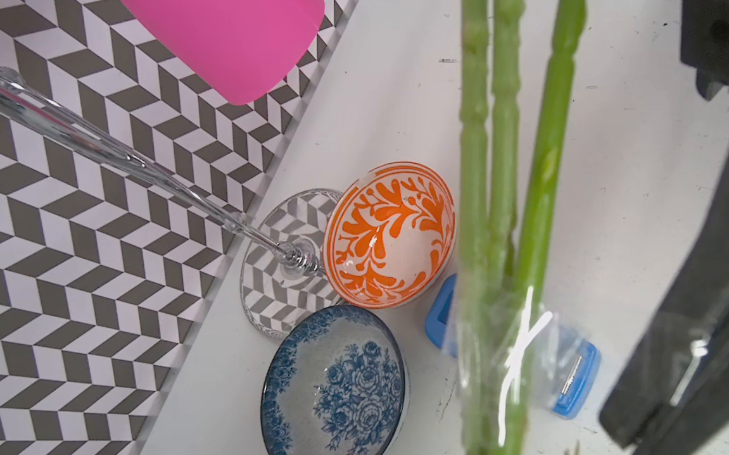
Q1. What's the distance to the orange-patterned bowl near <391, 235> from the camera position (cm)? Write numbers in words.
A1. Thirty-seven centimetres.

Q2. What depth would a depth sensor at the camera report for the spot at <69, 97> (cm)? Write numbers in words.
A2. Forty-one centimetres.

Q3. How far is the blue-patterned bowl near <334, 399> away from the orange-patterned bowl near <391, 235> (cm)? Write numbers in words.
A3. Thirteen centimetres.

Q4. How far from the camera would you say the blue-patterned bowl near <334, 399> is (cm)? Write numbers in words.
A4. Thirty-four centimetres.

